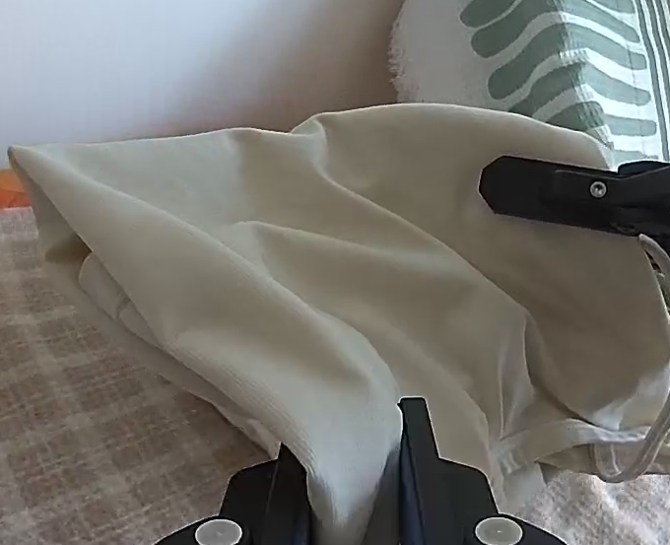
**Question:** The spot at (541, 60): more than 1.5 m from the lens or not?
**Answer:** Nope.

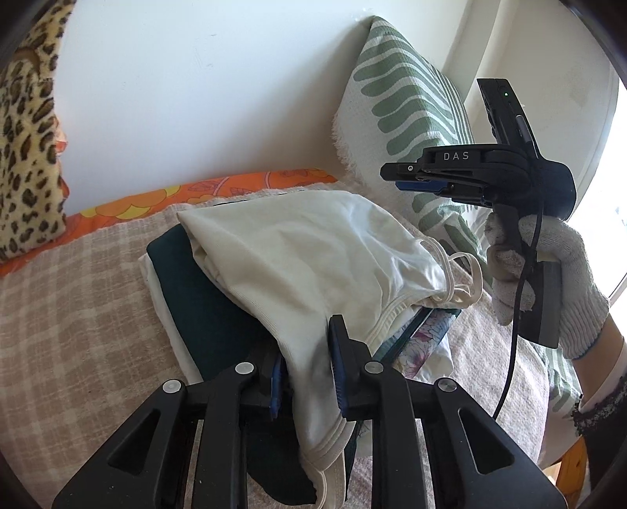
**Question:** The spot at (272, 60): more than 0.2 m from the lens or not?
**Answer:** Yep.

